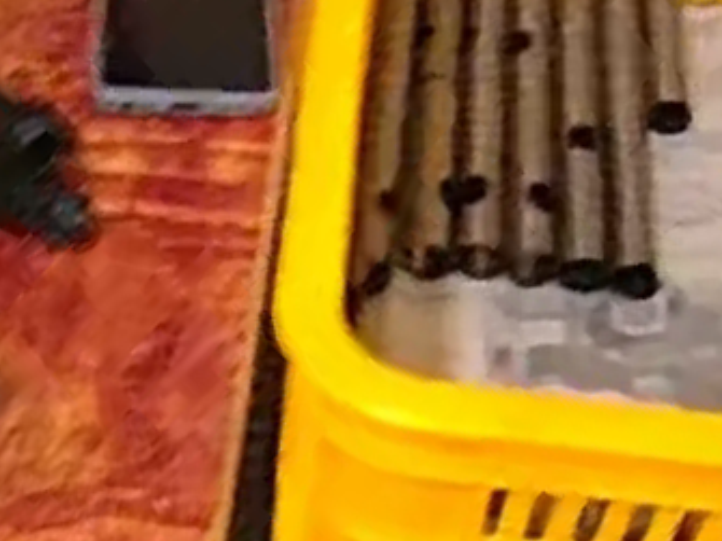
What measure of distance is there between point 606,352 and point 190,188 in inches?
10.50

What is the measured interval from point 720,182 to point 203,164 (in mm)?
366

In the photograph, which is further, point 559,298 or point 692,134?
point 692,134

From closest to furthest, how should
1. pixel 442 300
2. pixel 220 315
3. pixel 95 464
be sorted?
pixel 95 464
pixel 220 315
pixel 442 300

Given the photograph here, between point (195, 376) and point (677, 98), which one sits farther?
point (677, 98)

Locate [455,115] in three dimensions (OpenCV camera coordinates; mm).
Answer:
(53, -87, 864)

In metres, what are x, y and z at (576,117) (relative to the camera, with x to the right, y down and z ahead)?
(0.119, -0.085, 0.869)

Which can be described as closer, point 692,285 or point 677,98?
point 692,285

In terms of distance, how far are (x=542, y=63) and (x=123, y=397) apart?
18.04 inches

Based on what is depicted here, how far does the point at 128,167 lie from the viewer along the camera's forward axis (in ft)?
1.95

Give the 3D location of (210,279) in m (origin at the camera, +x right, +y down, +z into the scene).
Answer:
(-0.056, 0.003, 0.565)

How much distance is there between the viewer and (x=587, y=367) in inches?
30.04

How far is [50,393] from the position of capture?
51.7cm

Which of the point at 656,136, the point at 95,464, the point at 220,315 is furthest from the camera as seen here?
the point at 656,136

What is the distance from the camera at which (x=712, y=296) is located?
31.32 inches

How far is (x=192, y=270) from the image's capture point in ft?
1.86

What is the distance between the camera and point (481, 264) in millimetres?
792

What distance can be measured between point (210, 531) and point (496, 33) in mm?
513

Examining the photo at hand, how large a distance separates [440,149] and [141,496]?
1.260 feet

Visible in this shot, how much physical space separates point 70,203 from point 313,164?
139 mm

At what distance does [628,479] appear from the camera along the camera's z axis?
0.43 m

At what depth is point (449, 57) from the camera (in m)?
0.92

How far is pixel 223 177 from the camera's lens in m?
0.60
